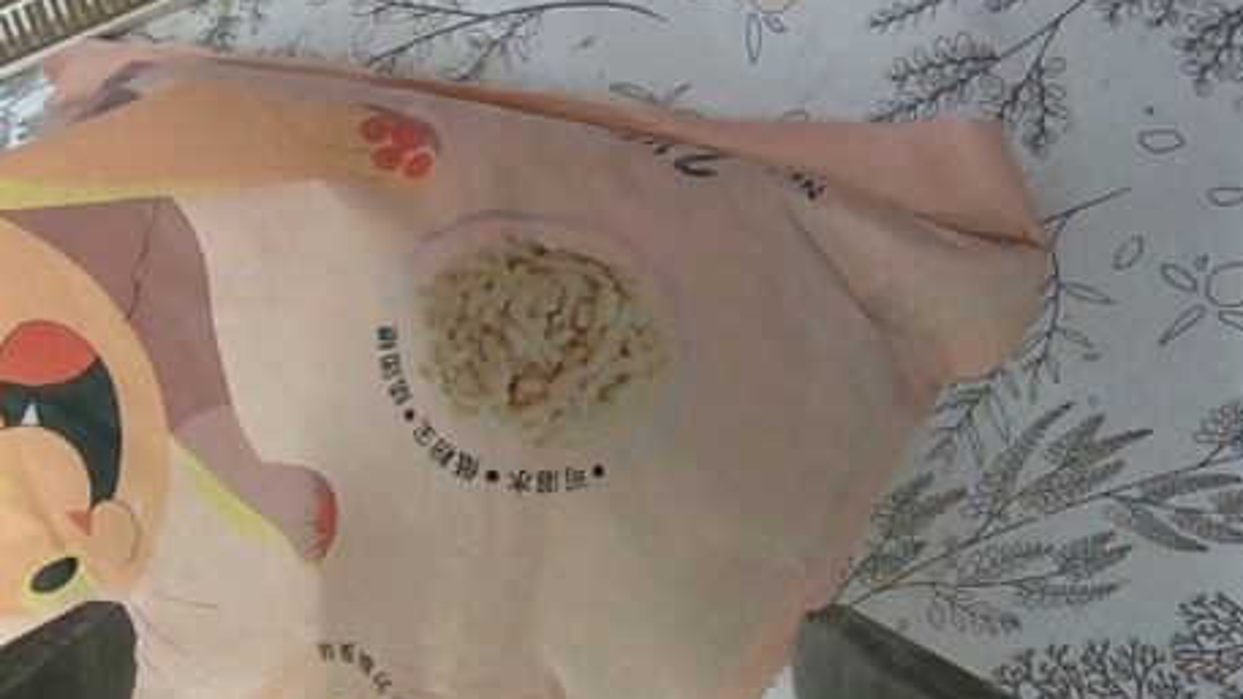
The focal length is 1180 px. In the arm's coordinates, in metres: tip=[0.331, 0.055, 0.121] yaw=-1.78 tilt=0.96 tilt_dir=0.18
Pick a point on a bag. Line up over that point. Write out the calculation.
Bag: pixel (395, 607)
Going straight down, the gripper lands at: (577, 599)
Gap right in the image: about -0.025 m
Gap up in the image: about -0.001 m
Image right, in the arm's axes = (cos(yaw), sin(yaw)) = (cos(-1.78), sin(-1.78)) = (-0.208, -0.978)
Image up, in the arm's axes = (-sin(yaw), cos(yaw)) = (0.978, -0.208)
Move = gap right * image right + gap up * image up = -0.025 * (-0.208, -0.978) + (-0.001) * (0.978, -0.208) = (0.004, 0.025) m
New position = tip + move = (0.331, 0.055) + (0.004, 0.025) = (0.335, 0.080) m
Distance to move = sqrt(0.004^2 + 0.025^2) = 0.025 m
Lined up before moving (within 0.02 m)? 0.025 >= 0.02, so no
